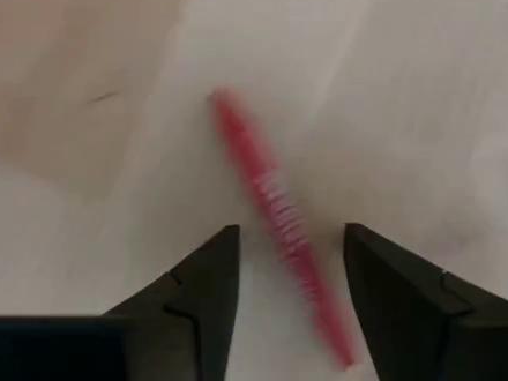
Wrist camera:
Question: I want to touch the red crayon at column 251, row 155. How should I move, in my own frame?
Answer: left by 1.1 cm, up by 2.5 cm, forward by 0.2 cm

